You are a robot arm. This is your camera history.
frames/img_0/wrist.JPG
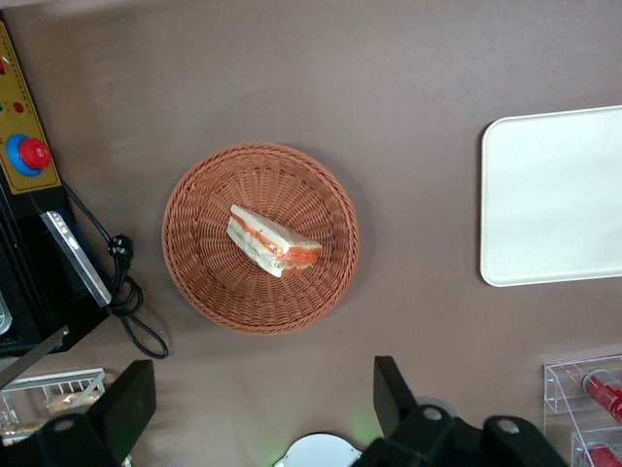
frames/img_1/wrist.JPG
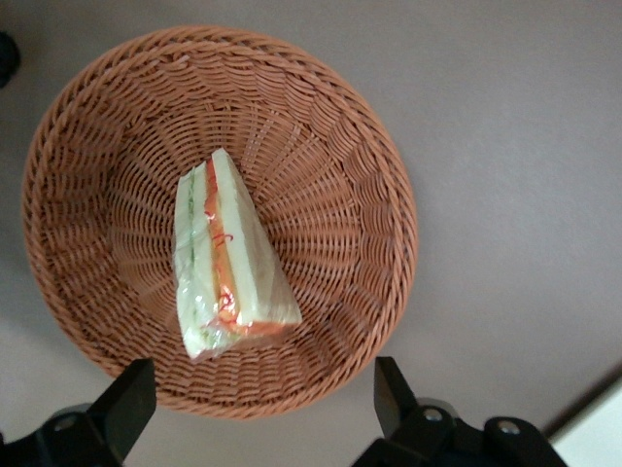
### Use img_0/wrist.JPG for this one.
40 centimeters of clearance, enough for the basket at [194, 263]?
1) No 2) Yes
2)

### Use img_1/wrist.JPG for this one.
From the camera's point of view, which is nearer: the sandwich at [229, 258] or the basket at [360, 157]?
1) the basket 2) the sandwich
2)

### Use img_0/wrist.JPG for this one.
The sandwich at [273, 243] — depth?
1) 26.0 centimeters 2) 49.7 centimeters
2)

